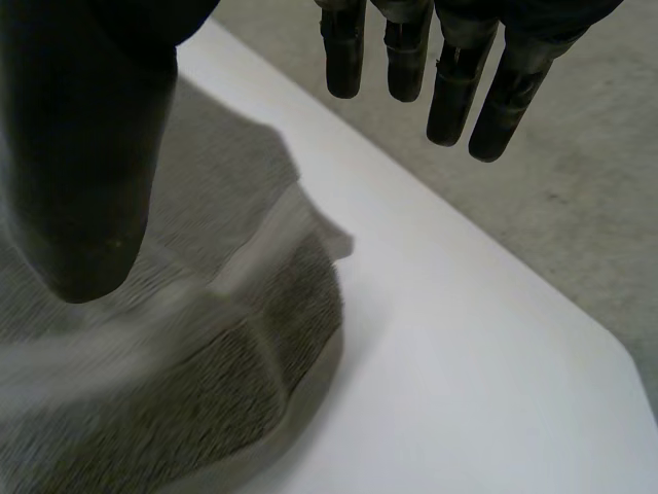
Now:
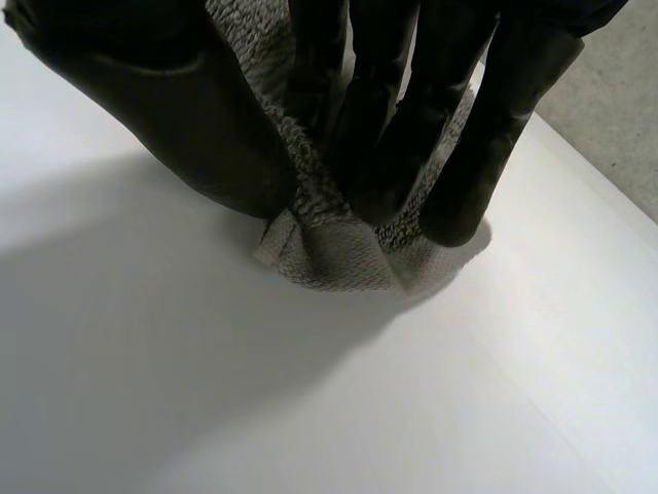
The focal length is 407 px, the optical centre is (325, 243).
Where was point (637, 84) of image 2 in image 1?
[509, 169]
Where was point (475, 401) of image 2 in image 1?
out of view
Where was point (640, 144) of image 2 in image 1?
[520, 216]
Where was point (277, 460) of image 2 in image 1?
out of view
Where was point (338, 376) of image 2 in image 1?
out of view
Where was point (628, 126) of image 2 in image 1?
[509, 201]
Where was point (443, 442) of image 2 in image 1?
out of view
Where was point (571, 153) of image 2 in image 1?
[466, 229]
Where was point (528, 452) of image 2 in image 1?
out of view
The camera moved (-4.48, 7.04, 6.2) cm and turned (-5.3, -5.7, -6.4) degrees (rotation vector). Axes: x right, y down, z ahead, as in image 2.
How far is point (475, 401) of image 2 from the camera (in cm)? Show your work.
Match in image 1: out of view, so can't triangulate
Depth by eye ≈ 19.1 cm
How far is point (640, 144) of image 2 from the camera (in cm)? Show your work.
Match in image 1: (520, 216)
Lens distortion: small
With the camera's turn undone = (520, 216) rotated by (5.3, 5.7, 6.4) degrees = (578, 201)
Parallax in x = 578 − 640 = -62 px
Pixels from centre = 578 − 325 = 253 px
Depth = (focal length × move right − pixels from centre × move ahead) / parallax = (407 × (-4.48) − 253 × 6.2) / (-62) = (-1823.36 − 1568.6) / (-62) = -3391.96 / (-62) = 54.7 cm
